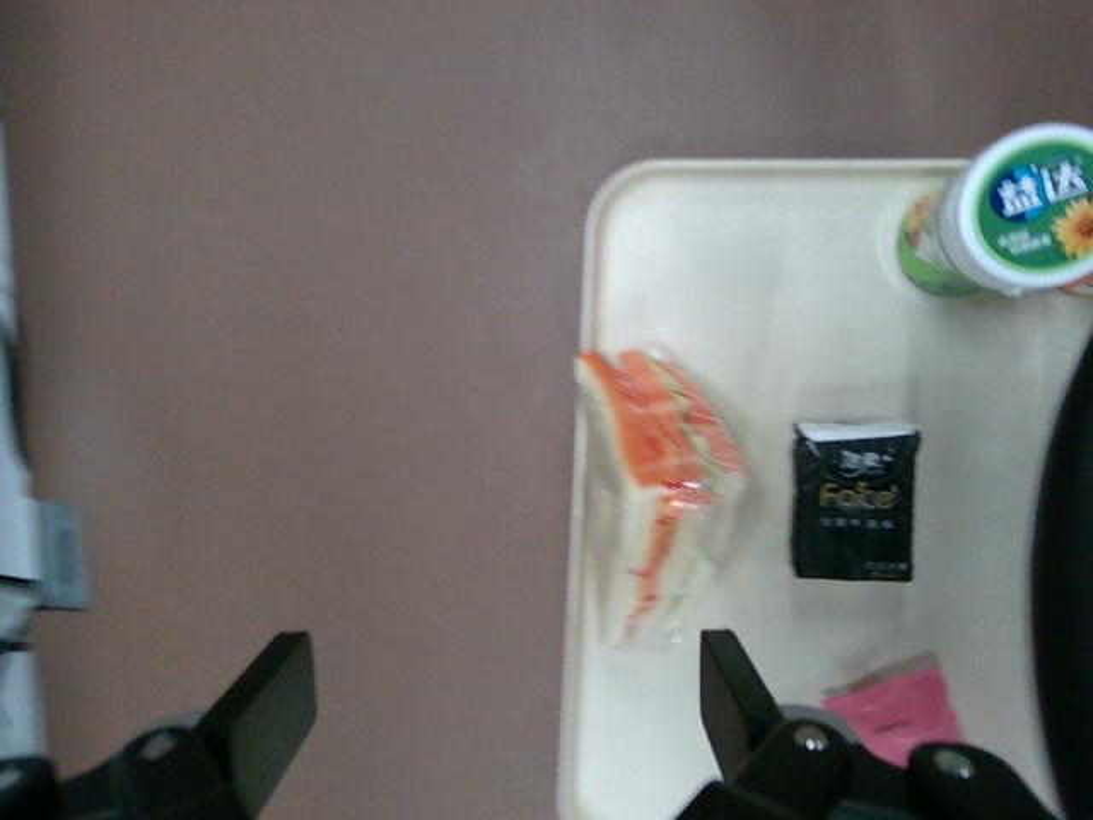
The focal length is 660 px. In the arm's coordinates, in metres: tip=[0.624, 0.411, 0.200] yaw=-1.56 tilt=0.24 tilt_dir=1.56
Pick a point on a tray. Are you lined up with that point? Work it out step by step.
Tray: at (753, 269)
Where the gripper would land: (628, 464)
Error right in the picture ≈ 0.062 m
Error up in the picture ≈ 0.099 m
Picture right, in the arm's axes = (cos(yaw), sin(yaw)) = (cos(-1.56), sin(-1.56)) = (0.011, -1.000)
Picture up, in the arm's axes = (-sin(yaw), cos(yaw)) = (1.000, 0.011)
Move = error right × picture right + error up × picture up = 0.062 × (0.011, -1.000) + 0.099 × (1.000, 0.011) = (0.100, -0.061) m
Goal = tip + move = (0.624, 0.411) + (0.100, -0.061) = (0.724, 0.350) m
Distance to move = √(0.100² + (-0.061)²) = 0.117 m
Lined up (within 0.02 m)? 0.117 ≥ 0.02, so no
